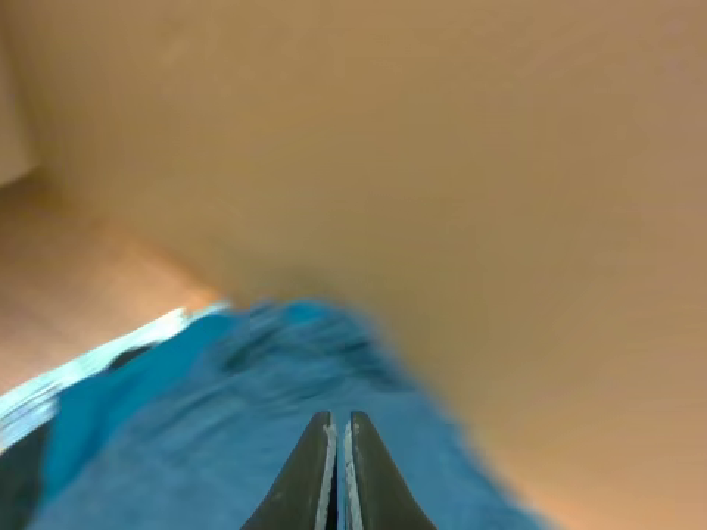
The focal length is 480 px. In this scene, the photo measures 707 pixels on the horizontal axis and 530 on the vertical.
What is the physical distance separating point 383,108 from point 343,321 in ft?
0.592

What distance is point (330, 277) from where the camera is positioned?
363 mm

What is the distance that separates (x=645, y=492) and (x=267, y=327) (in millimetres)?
303

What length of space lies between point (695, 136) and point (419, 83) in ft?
0.383

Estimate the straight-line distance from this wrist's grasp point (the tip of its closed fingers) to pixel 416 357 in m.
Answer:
0.289

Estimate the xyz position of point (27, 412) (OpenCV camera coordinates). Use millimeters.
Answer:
(-254, 115, 364)

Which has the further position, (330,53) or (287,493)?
(330,53)

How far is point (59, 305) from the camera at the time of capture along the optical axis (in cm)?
44.6

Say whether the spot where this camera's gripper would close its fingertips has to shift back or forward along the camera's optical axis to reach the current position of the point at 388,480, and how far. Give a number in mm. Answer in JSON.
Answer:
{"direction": "back", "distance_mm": 29}

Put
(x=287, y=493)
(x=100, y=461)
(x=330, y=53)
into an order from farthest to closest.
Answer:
(x=100, y=461)
(x=330, y=53)
(x=287, y=493)

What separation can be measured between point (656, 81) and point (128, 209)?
434 mm

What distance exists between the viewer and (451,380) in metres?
0.375

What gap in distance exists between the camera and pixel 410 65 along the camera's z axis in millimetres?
226

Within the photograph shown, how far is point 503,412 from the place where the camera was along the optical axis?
0.369 m

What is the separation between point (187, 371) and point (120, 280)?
0.710 ft

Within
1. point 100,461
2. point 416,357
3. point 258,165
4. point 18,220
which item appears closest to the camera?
point 100,461

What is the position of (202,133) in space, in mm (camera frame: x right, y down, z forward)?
(-104, -91, 328)

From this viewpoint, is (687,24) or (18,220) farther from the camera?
(18,220)

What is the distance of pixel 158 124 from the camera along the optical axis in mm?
346

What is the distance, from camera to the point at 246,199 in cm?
35.4

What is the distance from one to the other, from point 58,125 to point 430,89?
35.8 cm

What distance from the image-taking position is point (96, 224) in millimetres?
506

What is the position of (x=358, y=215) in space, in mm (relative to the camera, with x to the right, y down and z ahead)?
(3, -32, 307)

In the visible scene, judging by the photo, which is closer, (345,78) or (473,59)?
(473,59)

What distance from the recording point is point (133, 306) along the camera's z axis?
468mm

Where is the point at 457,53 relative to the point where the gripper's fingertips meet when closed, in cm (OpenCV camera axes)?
(4.8, -12.7, 11.6)

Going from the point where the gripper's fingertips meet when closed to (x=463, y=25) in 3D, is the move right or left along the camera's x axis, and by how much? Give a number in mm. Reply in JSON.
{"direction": "right", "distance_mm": 49}
